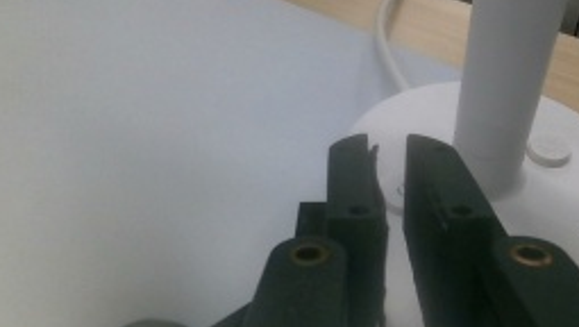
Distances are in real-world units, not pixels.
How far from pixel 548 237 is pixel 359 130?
0.073 meters

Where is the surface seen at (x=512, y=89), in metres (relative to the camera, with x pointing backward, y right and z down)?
(-0.121, 0.057, -0.019)

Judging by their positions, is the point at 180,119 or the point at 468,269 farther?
the point at 180,119

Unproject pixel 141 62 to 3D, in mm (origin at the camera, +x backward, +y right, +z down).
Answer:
(-285, -81, -57)

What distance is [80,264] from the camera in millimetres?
190

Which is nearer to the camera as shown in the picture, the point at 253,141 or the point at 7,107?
the point at 253,141

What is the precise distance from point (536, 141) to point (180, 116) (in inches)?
6.39

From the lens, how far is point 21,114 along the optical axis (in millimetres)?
262

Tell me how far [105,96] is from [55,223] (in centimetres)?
8.3

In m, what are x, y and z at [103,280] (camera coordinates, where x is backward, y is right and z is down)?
(-0.184, -0.065, 0.041)

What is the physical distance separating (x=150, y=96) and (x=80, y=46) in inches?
3.05

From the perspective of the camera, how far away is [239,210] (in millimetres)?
199

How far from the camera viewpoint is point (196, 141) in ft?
0.757

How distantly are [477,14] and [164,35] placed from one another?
228mm

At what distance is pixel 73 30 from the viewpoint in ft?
1.050

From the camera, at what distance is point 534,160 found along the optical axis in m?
0.155

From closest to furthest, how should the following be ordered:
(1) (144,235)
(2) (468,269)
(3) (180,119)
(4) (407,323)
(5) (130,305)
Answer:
(2) (468,269)
(4) (407,323)
(5) (130,305)
(1) (144,235)
(3) (180,119)

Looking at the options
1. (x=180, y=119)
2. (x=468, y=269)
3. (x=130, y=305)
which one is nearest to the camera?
(x=468, y=269)

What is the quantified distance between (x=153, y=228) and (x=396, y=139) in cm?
9.9

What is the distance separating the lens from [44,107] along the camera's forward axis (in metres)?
0.264

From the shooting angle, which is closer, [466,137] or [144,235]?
[466,137]

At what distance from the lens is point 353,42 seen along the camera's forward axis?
276 mm

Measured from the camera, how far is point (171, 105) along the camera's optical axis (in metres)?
0.253
